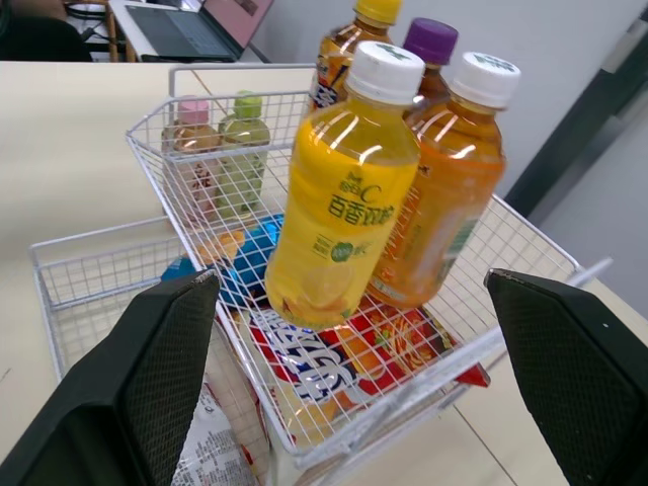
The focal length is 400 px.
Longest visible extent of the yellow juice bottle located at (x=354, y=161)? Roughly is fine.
17 cm
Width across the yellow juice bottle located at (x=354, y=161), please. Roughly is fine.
6 cm
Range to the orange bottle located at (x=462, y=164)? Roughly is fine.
22 cm
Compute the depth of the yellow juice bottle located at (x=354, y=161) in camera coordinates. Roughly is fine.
18 cm
